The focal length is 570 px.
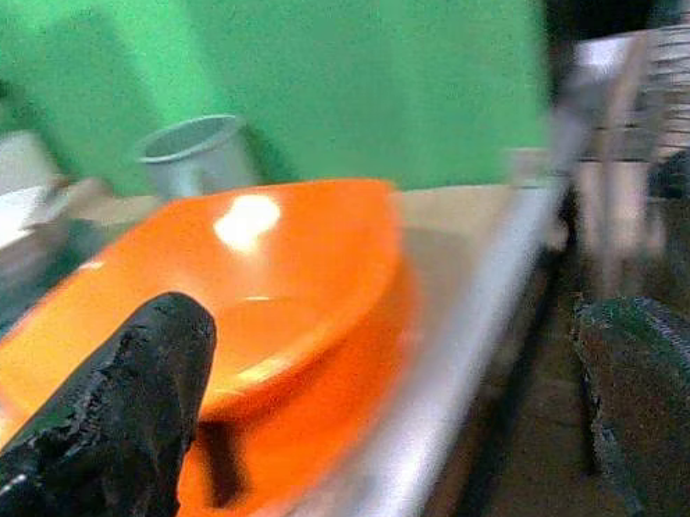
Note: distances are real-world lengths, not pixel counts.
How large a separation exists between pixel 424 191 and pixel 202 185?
167 mm

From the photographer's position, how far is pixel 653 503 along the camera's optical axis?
0.246 ft

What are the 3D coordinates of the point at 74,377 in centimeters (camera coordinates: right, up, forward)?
(-3.3, -1.4, 6.8)

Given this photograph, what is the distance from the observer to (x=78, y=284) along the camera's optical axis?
0.313 m

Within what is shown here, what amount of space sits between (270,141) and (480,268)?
8.59 inches

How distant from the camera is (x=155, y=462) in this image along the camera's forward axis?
0.071 meters

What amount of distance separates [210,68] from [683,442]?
46.1 centimetres

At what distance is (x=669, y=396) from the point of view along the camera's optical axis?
0.070 meters

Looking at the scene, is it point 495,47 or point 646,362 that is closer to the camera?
point 646,362

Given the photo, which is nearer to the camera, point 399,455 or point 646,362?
point 646,362

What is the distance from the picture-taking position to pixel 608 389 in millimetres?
87

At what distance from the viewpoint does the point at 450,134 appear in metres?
0.397

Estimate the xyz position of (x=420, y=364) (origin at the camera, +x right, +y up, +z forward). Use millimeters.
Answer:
(39, -55, 288)

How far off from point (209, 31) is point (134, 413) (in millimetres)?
434

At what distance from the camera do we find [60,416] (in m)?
0.062

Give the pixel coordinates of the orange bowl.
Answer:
(231, 285)

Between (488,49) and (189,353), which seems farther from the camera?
(488,49)

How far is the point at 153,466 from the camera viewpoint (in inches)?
2.79
